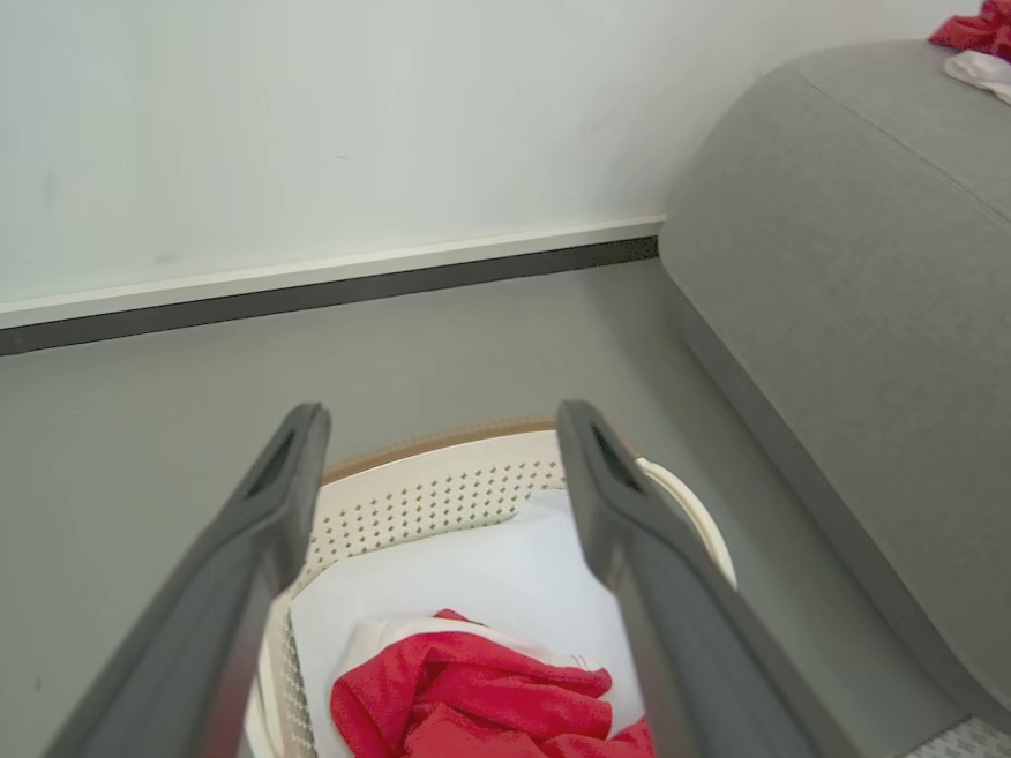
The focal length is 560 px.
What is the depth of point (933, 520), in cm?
38.5
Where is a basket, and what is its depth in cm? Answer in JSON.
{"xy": [447, 483], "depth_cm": 45.6}
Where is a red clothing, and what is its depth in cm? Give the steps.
Position in the image: (452, 699)
Edges: (331, 698), (598, 698)
Size in the image = 598 - 331 = 267 px
True size ≈ 17.3 cm
Depth = focal length · true size / size in the image = 560 · 17.3 / 267 = 36.3 cm
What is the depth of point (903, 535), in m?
0.41
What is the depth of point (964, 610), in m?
0.37
